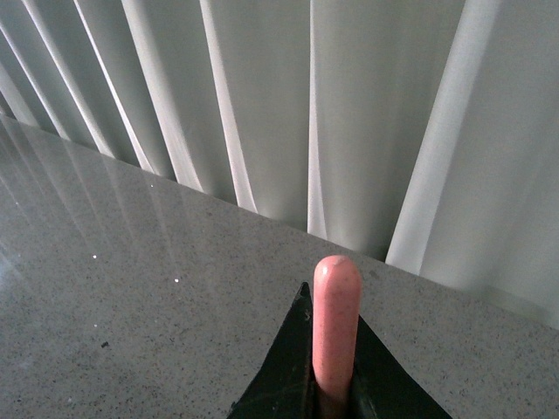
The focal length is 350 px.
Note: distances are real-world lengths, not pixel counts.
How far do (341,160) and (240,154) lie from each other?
0.158 metres

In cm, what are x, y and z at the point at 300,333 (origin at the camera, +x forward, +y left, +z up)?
(7.6, -0.4, -2.6)

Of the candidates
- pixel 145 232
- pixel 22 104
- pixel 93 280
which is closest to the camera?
pixel 93 280

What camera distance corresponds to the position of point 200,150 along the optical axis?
565 millimetres

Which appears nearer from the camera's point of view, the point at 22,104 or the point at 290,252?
the point at 290,252

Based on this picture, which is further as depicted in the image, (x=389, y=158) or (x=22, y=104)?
(x=22, y=104)

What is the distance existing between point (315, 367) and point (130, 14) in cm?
51.6

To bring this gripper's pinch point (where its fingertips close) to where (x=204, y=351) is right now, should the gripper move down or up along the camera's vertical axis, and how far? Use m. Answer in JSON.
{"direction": "down", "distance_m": 0.127}

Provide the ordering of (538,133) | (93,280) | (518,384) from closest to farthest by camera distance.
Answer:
(538,133) → (518,384) → (93,280)

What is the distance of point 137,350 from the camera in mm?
383

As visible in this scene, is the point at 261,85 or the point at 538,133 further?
the point at 261,85

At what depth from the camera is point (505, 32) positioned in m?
0.238

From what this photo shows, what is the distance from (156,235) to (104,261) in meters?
0.082

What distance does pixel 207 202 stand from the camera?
1.947 ft

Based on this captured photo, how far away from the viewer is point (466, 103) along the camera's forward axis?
0.905ft

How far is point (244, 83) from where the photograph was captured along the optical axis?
420 millimetres

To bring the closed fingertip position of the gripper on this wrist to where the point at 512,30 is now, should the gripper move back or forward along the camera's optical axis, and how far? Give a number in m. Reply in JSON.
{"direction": "forward", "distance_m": 0.136}

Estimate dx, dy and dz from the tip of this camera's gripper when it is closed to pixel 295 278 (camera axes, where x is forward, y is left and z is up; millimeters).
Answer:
(347, -12, -60)

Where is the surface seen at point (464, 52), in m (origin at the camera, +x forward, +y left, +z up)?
(0.254, -0.136, 0.119)

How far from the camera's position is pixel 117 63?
21.21 inches

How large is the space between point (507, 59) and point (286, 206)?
1.114ft

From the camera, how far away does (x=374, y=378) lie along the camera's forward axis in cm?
6.4

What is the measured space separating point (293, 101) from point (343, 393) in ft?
1.294

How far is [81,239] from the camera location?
1.796 feet

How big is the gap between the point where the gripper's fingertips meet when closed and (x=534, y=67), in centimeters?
26.5

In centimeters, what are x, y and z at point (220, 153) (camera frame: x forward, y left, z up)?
(56.1, 9.6, 9.8)

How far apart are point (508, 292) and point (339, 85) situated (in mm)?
317
